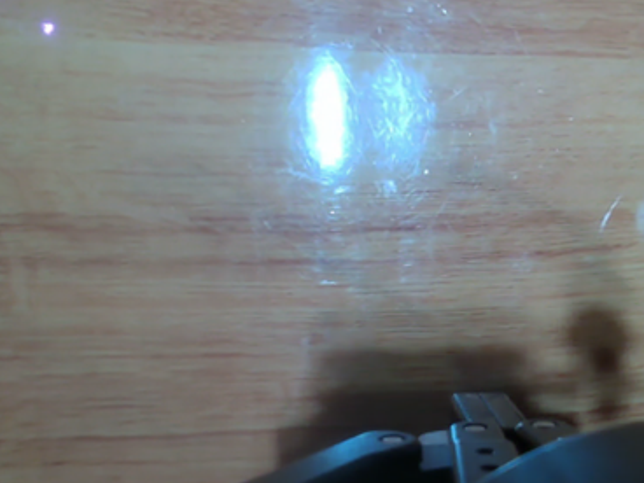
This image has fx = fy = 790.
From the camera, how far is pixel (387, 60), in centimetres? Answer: 37 centimetres
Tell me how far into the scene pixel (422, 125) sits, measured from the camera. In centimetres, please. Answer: 37 centimetres
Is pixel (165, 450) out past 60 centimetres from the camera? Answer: no
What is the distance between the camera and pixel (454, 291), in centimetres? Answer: 37 centimetres
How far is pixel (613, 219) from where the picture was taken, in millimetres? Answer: 371 millimetres
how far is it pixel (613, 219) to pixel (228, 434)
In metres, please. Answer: 0.21 metres
